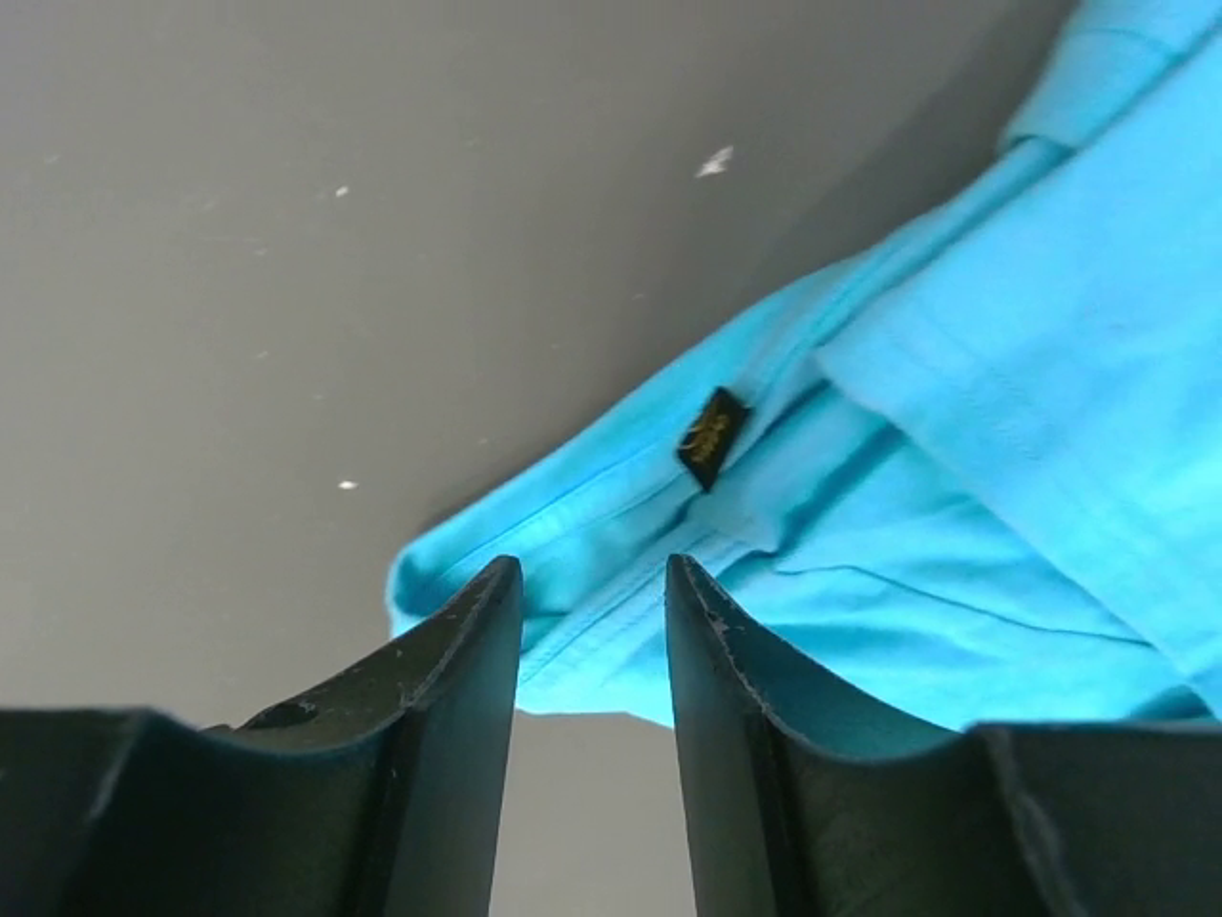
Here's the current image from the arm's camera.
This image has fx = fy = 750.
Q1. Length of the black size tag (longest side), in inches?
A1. It measures roughly 0.7 inches.

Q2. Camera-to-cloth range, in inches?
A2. 6.2 inches from the camera.

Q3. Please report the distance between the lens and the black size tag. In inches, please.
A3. Roughly 5.6 inches.

